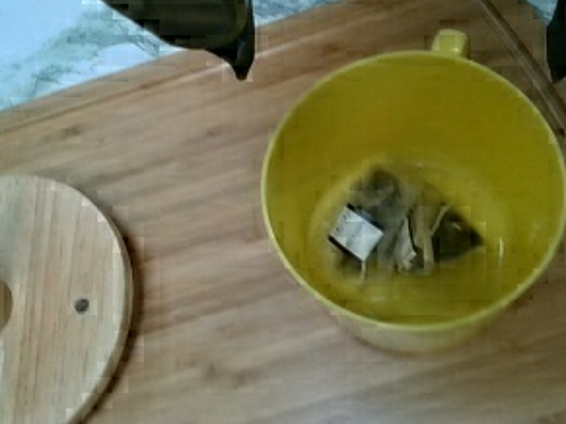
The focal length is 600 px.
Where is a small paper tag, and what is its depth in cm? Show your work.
Location: (354, 234)
Opposite edges: (337, 221), (373, 248)
Size in pixels = √((373 - 337)² + (248 - 221)²) = 45 px
Actual size ≈ 2.0 cm
Depth = focal length × actual size / size in pixels = 600 × 2.0 / 45 = 26.7 cm
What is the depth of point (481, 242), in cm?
27.6
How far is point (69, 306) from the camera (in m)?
0.282
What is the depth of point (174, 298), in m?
0.300
